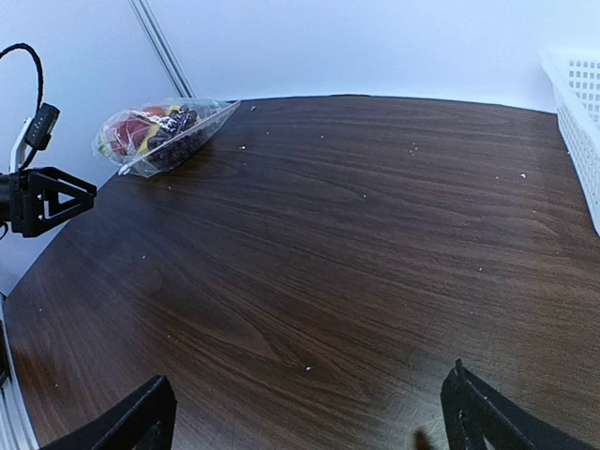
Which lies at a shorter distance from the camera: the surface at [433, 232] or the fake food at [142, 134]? the surface at [433, 232]
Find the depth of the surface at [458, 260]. 9.9 in
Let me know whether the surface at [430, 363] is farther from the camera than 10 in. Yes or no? no
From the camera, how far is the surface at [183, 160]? 21.6 in
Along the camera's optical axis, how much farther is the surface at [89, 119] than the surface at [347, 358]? 15.4 in
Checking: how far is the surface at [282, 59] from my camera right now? 22.6 in
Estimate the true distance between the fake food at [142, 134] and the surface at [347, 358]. 19.2 in
